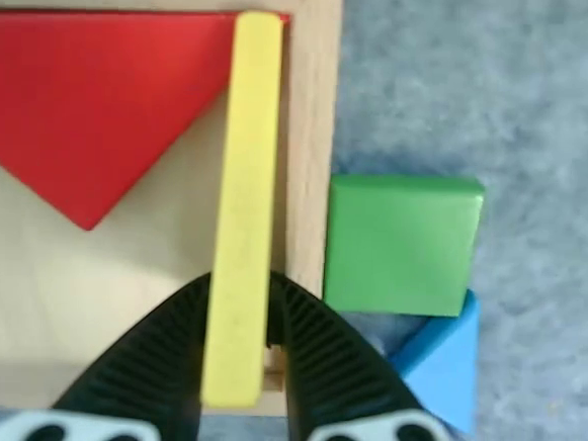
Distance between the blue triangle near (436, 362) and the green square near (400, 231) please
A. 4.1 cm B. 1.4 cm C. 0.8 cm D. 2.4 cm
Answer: A
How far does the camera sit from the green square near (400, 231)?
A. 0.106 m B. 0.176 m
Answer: A
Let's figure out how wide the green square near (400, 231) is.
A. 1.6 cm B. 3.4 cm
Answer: B
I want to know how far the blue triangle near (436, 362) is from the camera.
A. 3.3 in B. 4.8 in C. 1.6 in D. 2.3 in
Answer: B
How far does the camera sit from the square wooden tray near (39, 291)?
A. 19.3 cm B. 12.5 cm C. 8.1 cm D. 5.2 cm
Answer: B
